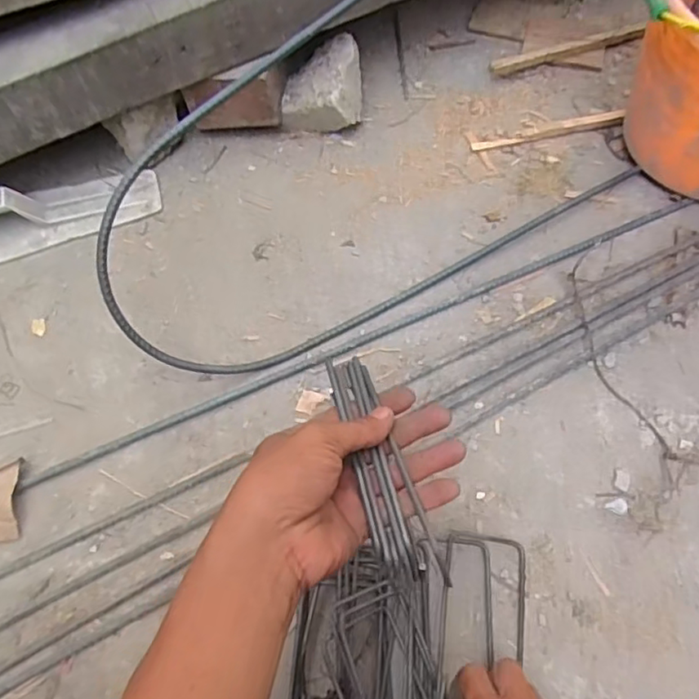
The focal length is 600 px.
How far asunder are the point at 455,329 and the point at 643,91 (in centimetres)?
35.5

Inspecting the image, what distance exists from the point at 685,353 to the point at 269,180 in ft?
1.807

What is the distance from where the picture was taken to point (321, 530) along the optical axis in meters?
0.324

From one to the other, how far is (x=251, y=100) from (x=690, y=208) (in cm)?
57.3

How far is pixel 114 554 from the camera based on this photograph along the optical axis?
1.862ft

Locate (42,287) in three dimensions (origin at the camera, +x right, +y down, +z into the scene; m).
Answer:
(-0.376, -0.076, 0.736)

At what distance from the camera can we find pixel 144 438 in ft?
2.052

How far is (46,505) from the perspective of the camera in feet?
1.950

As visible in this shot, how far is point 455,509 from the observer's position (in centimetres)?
57.0

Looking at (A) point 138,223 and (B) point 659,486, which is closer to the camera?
(B) point 659,486

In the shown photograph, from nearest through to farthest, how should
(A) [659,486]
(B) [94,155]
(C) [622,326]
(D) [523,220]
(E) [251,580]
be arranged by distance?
1. (E) [251,580]
2. (A) [659,486]
3. (C) [622,326]
4. (D) [523,220]
5. (B) [94,155]

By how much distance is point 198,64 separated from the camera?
29.48 inches

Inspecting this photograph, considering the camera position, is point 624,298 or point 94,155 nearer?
point 624,298

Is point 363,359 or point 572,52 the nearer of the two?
point 363,359

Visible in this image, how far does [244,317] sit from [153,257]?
0.513ft

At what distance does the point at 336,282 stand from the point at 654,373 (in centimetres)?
36.2

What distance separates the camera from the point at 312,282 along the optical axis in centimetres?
71.8

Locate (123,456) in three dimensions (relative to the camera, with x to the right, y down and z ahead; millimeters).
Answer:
(-232, 110, 619)

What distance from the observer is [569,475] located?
0.588 meters

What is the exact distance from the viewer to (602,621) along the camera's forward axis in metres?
0.527

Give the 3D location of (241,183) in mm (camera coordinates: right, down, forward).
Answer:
(-146, -225, 814)

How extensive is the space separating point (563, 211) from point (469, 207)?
11.6 centimetres

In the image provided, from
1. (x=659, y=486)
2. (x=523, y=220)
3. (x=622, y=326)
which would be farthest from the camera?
(x=523, y=220)
